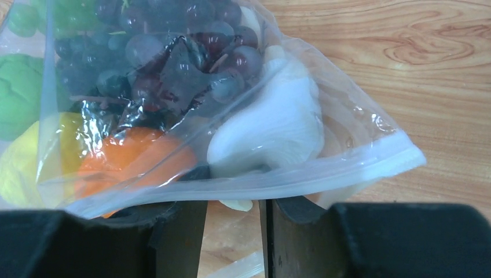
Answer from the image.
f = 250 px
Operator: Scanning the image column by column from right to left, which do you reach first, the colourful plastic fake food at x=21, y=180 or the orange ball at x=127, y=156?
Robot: The orange ball.
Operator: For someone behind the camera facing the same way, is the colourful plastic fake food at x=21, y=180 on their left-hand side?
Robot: Yes.
